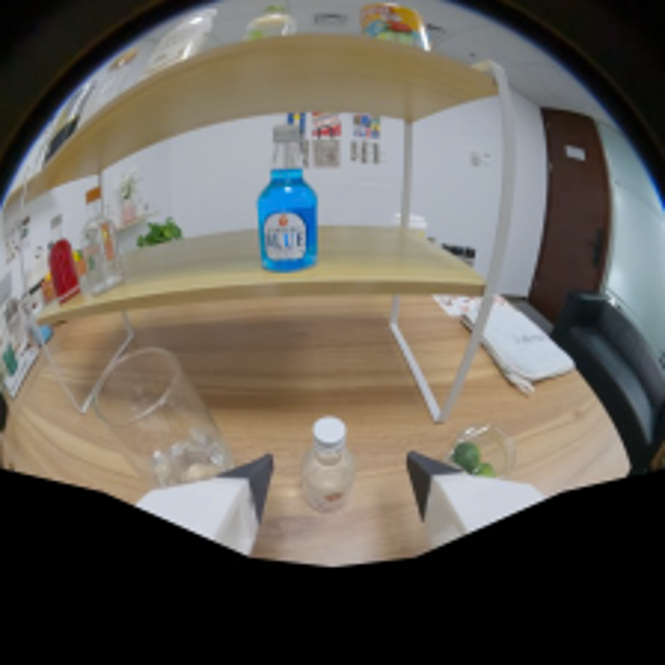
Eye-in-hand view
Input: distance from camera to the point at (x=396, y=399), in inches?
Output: Approx. 11.1 in
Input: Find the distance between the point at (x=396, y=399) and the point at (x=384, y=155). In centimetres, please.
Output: Approx. 191.8 cm
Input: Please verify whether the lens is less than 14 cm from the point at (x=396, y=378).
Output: No
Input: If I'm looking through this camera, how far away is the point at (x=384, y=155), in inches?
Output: Approx. 61.4 in
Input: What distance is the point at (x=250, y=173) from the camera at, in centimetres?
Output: Approx. 156.4 cm
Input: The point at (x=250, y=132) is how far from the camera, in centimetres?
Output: Approx. 137.0 cm
